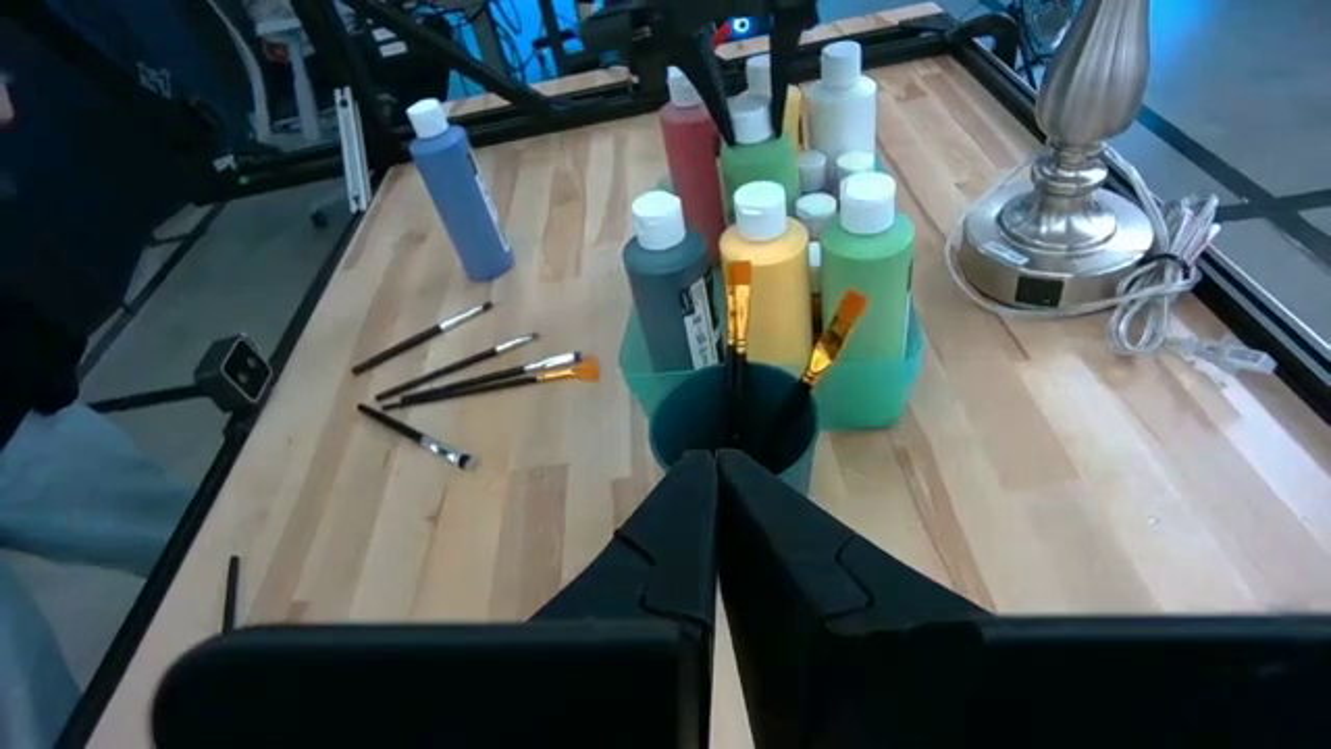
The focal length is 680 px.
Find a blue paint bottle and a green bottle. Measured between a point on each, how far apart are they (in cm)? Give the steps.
Blue paint bottle: at (441, 148), depth ~ 55.6 cm
Green bottle: at (760, 157), depth ~ 45.0 cm
Offset in the image plane ~ 25.1 cm
Depth offset = 55.6 - 45.0 = 10.6 cm
Total distance = sqrt(offset in the image plane**2 + depth offset**2) = sqrt(25.1**2 + 10.6**2) = 27.2 cm
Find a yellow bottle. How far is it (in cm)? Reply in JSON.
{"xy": [764, 240], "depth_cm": 36.0}
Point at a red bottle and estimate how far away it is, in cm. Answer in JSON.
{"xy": [691, 136], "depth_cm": 50.6}
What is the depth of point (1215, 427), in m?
0.391
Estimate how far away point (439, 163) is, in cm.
56.3
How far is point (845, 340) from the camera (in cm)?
38.2
